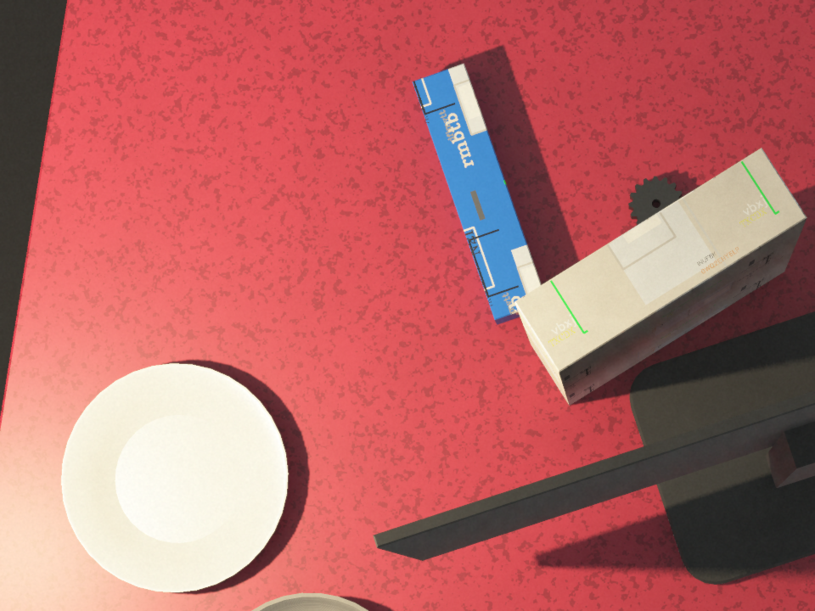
(1) Does point (442, 16) lie beyond 4 metres of the camera?
A: No B: Yes
Solution: A
(2) How far back from the lens is the plate at (174, 478)?
A: 3.08 metres B: 1.46 metres C: 1.00 metres D: 2.12 metres
Solution: D
(3) Determine whether the box at (478, 189) is located at a distance greater than 5 metres from the camera.
A: No B: Yes
Solution: A
(4) i need the depth for the gear at (651, 196)
A: 0.39 metres B: 2.10 metres C: 1.20 metres D: 0.68 metres
Solution: B
(5) Distance of point (773, 353) from the lens?
A: 2.09 metres B: 1.25 metres C: 0.75 metres D: 0.45 metres
Solution: A
(6) How far is point (215, 435) from me, looking through this camera?
A: 7.94 metres B: 4.10 metres C: 2.12 metres D: 1.09 metres
Solution: C
(7) distance from camera to point (157, 507)?
A: 0.97 metres B: 2.12 metres
Solution: B
(8) If I drew a straight line from the plate at (174, 478) to the box at (478, 189), how long would it be?
A: 0.32 metres B: 0.06 metres C: 0.10 metres D: 0.18 metres
Solution: A
